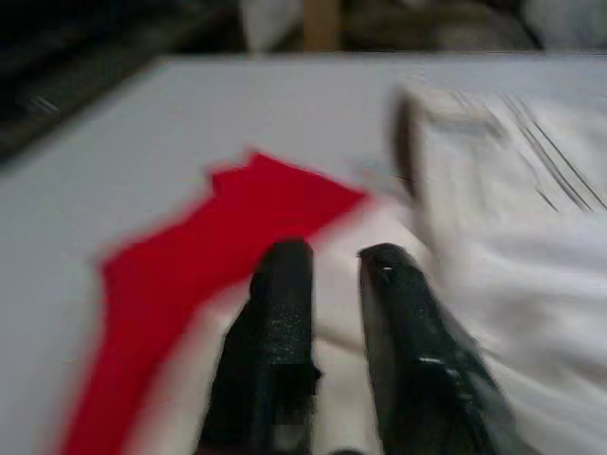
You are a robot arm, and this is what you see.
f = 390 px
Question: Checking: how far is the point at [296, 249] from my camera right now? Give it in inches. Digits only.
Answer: 3.4

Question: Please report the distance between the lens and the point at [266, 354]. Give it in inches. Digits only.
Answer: 2.4

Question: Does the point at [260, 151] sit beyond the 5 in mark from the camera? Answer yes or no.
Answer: yes

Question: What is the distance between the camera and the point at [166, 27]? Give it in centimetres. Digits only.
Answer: 86.5

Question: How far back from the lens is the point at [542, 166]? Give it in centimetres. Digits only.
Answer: 19.5

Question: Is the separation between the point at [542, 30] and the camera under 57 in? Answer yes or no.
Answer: yes

